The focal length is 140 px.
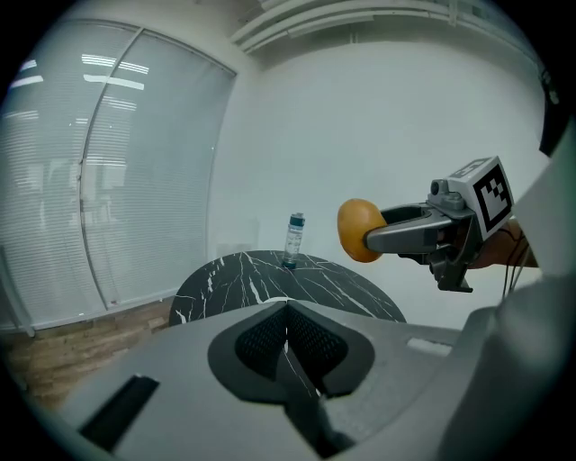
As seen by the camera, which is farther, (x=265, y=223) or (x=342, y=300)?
(x=265, y=223)

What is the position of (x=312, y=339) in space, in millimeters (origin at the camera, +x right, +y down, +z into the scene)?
(14, 63, 66)

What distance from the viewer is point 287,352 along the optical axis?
234 millimetres

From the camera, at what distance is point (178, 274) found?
108.5cm

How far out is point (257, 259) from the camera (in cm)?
65.2

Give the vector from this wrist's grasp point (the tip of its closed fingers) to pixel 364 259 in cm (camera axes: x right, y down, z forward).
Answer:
(8.6, -1.8, 4.4)

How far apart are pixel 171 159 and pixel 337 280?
1.426 metres

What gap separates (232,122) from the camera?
1.081 metres

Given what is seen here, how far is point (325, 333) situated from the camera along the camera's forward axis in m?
0.058

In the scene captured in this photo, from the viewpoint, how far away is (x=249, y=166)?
1.149 meters

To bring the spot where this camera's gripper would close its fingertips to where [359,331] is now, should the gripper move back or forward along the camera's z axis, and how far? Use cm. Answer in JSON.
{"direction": "back", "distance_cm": 5.8}

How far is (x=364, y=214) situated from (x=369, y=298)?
49.7 cm

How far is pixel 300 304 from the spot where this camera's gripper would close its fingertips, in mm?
13

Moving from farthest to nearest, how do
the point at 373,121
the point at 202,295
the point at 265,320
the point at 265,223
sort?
the point at 265,223 > the point at 373,121 > the point at 202,295 > the point at 265,320

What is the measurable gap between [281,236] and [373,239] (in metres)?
0.928

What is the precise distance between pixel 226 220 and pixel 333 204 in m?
1.008

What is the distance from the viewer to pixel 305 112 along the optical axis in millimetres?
843

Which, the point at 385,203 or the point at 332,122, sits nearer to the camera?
the point at 385,203

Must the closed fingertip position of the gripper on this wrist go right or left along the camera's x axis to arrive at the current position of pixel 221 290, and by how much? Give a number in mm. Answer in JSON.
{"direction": "left", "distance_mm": 219}

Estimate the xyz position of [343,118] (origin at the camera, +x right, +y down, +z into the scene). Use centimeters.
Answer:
(36.7, -75.2, 71.4)

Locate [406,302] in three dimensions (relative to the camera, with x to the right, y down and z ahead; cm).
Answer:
(69.8, 42.1, 59.8)

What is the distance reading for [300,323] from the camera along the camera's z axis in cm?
7.9

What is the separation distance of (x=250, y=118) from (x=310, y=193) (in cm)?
105.7

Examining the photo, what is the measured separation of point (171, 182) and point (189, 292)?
102.2 cm

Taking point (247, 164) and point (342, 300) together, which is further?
point (247, 164)

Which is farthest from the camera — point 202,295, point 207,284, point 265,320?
point 207,284

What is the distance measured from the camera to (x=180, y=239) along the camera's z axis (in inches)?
41.33
